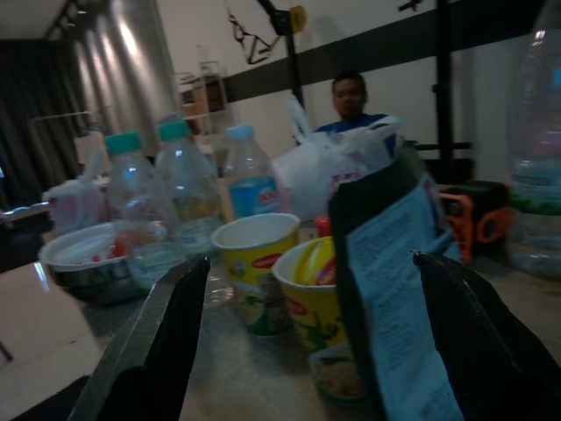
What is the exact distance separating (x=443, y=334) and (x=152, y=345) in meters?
0.069

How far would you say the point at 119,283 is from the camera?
43.1 centimetres

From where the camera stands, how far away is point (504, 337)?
6.9 centimetres

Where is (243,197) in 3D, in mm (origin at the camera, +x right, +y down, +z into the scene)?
(-47, -12, 442)

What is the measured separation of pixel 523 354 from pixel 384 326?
0.101 m

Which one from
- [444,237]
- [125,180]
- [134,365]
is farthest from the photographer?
[125,180]

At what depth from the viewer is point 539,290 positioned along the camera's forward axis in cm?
31.3

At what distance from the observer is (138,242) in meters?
0.355

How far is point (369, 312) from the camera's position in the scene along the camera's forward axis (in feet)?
0.521

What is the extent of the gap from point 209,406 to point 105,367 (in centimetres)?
22.5

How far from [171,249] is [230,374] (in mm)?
140

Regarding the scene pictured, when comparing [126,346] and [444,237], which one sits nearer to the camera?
[126,346]

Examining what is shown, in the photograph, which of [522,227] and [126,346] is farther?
[522,227]

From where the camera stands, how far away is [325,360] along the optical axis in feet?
0.757

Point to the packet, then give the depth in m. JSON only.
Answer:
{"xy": [385, 289], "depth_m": 0.166}

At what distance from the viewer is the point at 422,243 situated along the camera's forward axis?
207mm

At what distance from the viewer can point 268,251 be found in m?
0.285

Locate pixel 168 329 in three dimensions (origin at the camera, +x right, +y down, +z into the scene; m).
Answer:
(-0.023, 0.025, 0.073)
